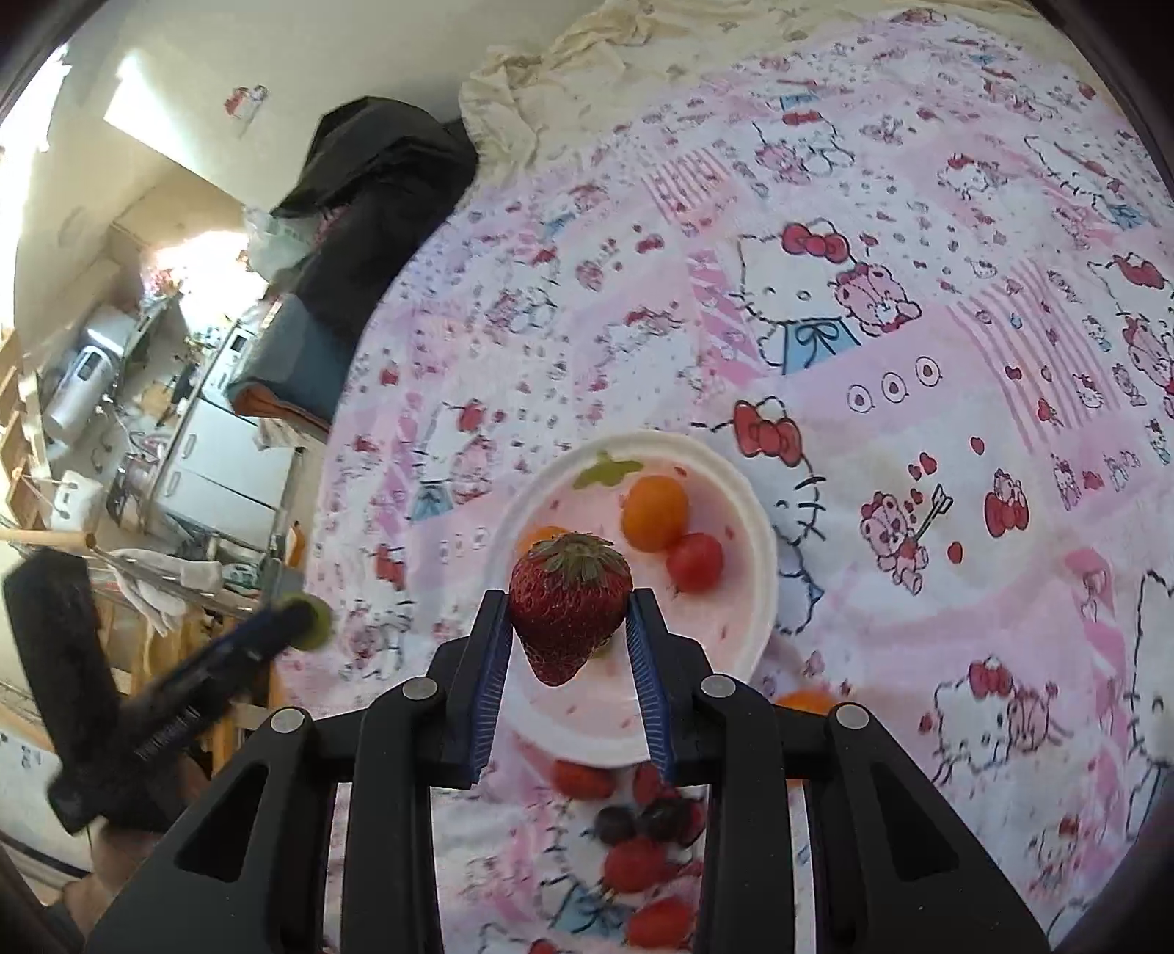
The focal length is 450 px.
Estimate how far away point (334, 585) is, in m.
0.428
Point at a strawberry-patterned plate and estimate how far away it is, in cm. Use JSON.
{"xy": [585, 720], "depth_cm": 23.7}
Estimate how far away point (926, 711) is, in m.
0.130
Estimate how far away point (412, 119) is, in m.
0.828
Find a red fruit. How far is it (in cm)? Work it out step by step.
Location: (695, 564)
Opposite edges: (695, 533), (695, 593)
Apparent span = 593 − 533 = 60 px
Real span ≈ 3.2 cm
Distance = focal length × real span / apparent span = 450 × 3.2 / 60 = 24.0 cm
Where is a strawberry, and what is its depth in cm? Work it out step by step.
Location: (572, 584)
Opposite edges: (522, 643), (612, 548)
Apparent span = √((612 − 522)² + (643 − 548)²) = 131 px
Real span ≈ 3.5 cm
Distance = focal length × real span / apparent span = 450 × 3.5 / 131 = 12.0 cm
